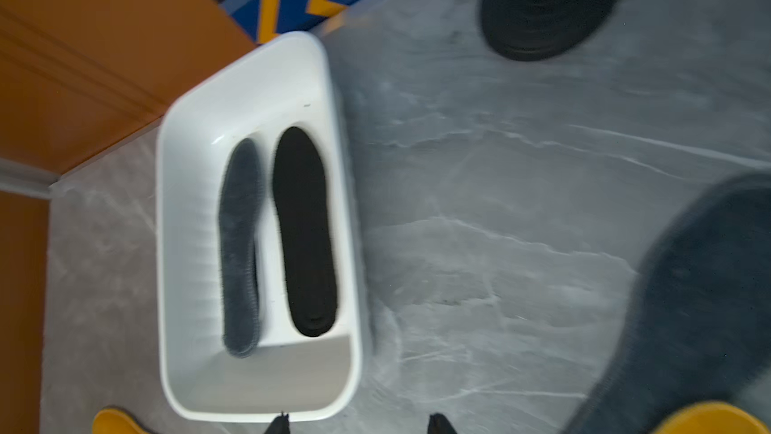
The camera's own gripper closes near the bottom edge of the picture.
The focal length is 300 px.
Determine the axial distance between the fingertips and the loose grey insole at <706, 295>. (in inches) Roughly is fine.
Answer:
5 in
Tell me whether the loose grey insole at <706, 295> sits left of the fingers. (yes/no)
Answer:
No
